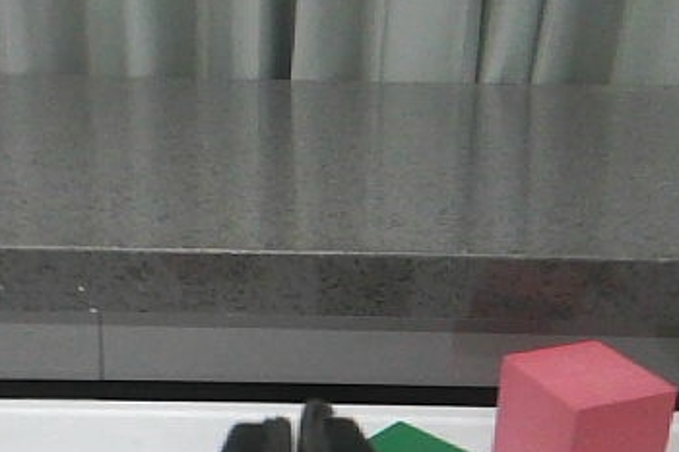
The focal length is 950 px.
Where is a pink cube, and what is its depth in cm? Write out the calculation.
Location: (586, 416)
Edge pixels: (498, 420), (668, 436)
Size in pixels = sqrt((668 - 498)^2 + (436 - 420)^2) = 171 px
Physical size ≈ 8.3 cm
Distance = focal length * physical size / size in pixels = 950 * 8.3 / 171 = 46.1 cm
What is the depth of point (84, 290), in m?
0.54
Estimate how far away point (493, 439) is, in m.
0.52
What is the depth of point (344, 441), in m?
0.11
